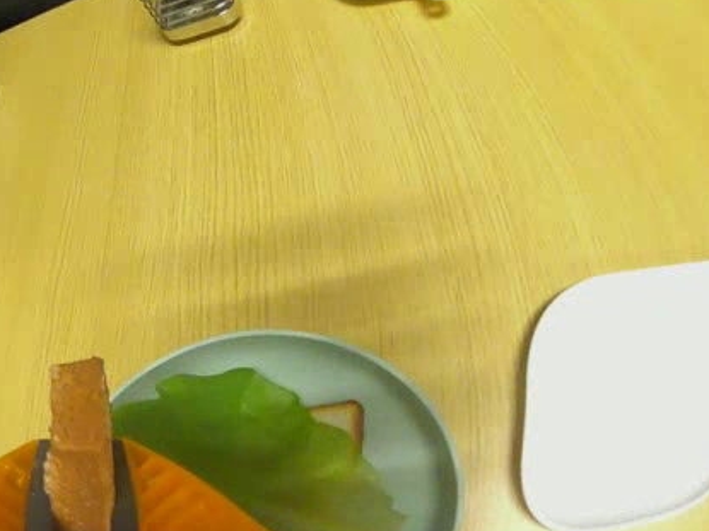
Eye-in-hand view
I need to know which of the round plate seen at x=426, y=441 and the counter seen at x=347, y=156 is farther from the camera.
the counter

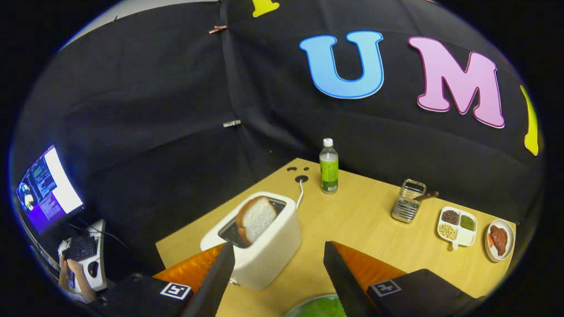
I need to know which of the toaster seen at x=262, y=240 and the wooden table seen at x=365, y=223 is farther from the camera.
the wooden table

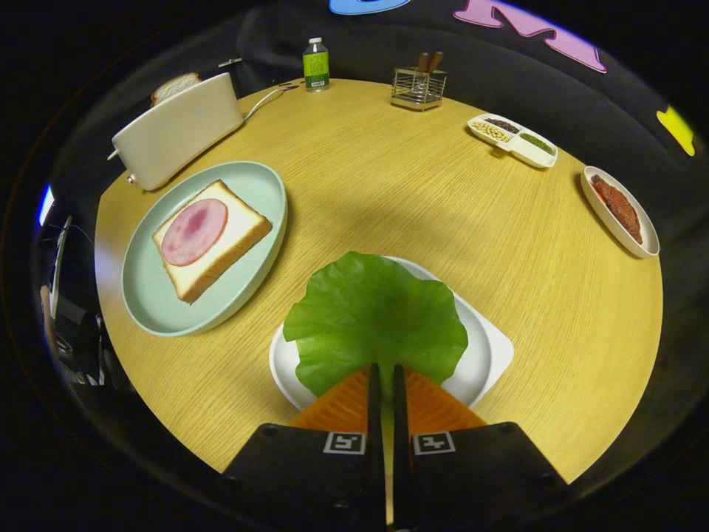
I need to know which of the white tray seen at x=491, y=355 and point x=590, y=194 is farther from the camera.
point x=590, y=194

